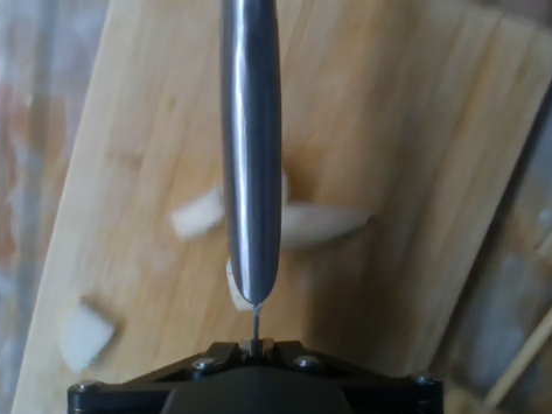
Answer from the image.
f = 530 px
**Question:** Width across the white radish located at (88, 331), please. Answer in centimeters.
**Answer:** around 3.5 cm

